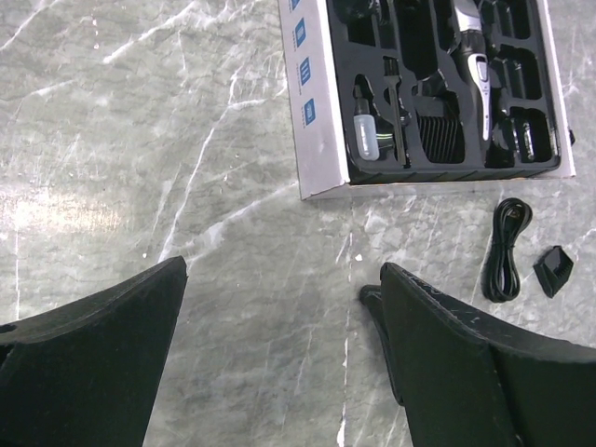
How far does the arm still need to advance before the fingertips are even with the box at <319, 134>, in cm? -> 12.4 cm
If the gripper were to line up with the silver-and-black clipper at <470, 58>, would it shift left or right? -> Right
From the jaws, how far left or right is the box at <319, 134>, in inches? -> 0.8 in to the right
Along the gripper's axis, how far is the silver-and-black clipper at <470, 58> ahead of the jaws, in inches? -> 9.3 in
